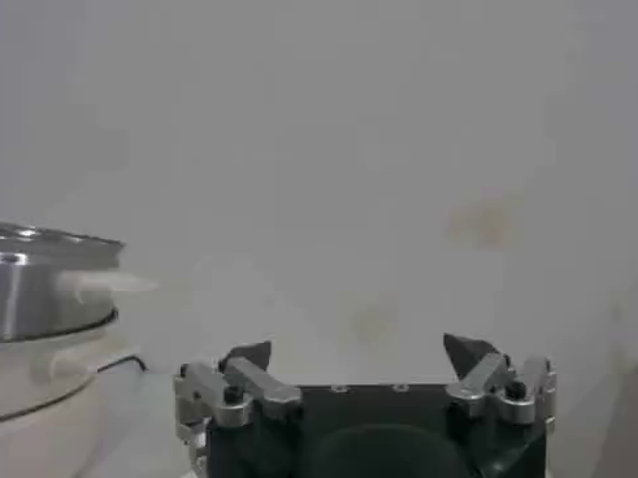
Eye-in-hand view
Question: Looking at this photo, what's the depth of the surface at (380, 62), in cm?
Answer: It's roughly 68.3 centimeters from the lens.

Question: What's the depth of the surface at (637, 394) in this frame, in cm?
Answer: It's about 59.5 centimeters away.

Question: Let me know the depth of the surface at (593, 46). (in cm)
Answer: Approximately 62.3 centimeters.

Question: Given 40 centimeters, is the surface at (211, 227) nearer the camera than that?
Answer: nope

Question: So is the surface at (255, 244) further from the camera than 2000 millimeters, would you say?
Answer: nope

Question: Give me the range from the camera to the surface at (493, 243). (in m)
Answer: Estimated at 0.643 meters.

